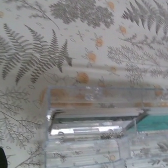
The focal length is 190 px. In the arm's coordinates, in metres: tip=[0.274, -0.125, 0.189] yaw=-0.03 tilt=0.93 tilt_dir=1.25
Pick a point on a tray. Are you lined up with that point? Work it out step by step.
Tray: pixel (84, 164)
Where the gripper would land, going straight down: (50, 166)
Error right in the picture ≈ 0.046 m
Error up in the picture ≈ 0.002 m
Picture right, in the arm's axes = (cos(yaw), sin(yaw)) = (cos(-0.03), sin(-0.03)) = (1.000, -0.030)
Picture up, in the arm's axes = (-sin(yaw), cos(yaw)) = (0.030, 1.000)
Move = error right × picture right + error up × picture up = 0.046 × (1.000, -0.030) + 0.002 × (0.030, 1.000) = (0.046, 0.001) m
Goal = tip + move = (0.274, -0.125) + (0.046, 0.001) = (0.320, -0.124) m
Distance to move = √(0.046² + 0.001²) = 0.046 m
Lined up (within 0.02 m)? 0.046 ≥ 0.02, so no
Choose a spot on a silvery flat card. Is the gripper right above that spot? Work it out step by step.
Silvery flat card: pixel (89, 126)
Where the gripper would land, going straight down: (50, 166)
Error right in the picture ≈ 0.030 m
Error up in the picture ≈ 0.038 m
Picture right, in the arm's axes = (cos(yaw), sin(yaw)) = (cos(-0.03), sin(-0.03)) = (1.000, -0.030)
Picture up, in the arm's axes = (-sin(yaw), cos(yaw)) = (0.030, 1.000)
Move = error right × picture right + error up × picture up = 0.030 × (1.000, -0.030) + 0.038 × (0.030, 1.000) = (0.031, 0.037) m
Goal = tip + move = (0.274, -0.125) + (0.031, 0.037) = (0.305, -0.088) m
Distance to move = √(0.031² + 0.037²) = 0.048 m
Lined up (within 0.02 m)? 0.048 ≥ 0.02, so no
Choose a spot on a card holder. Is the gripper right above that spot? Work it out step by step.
Card holder: pixel (123, 148)
Where the gripper would land, going straight down: (50, 166)
Error right in the picture ≈ 0.103 m
Error up in the picture ≈ 0.025 m
Picture right, in the arm's axes = (cos(yaw), sin(yaw)) = (cos(-0.03), sin(-0.03)) = (1.000, -0.030)
Picture up, in the arm's axes = (-sin(yaw), cos(yaw)) = (0.030, 1.000)
Move = error right × picture right + error up × picture up = 0.103 × (1.000, -0.030) + 0.025 × (0.030, 1.000) = (0.104, 0.022) m
Goal = tip + move = (0.274, -0.125) + (0.104, 0.022) = (0.378, -0.103) m
Distance to move = √(0.104² + 0.022²) = 0.106 m
Lined up (within 0.02 m)? 0.106 ≥ 0.02, so no
